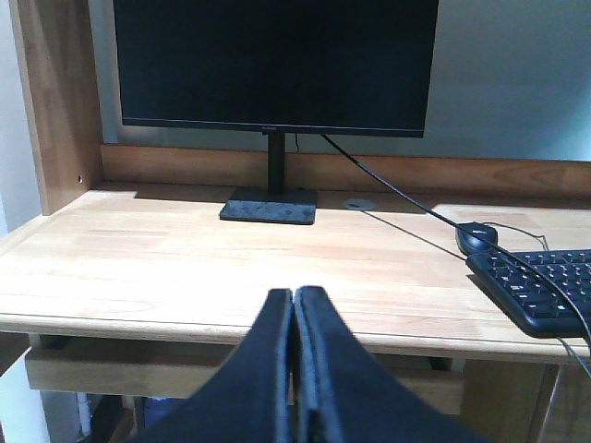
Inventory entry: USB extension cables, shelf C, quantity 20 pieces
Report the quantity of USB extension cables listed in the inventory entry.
The entry lists 20 pieces.
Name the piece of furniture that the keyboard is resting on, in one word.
Desk
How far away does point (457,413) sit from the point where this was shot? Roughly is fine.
552 mm
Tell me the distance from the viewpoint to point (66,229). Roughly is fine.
758 mm
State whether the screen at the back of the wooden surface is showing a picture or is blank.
The screen is blank.
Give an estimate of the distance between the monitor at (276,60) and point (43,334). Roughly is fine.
538 mm
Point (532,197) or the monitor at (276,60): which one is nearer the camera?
the monitor at (276,60)
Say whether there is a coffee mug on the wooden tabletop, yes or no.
No, there isn't one.
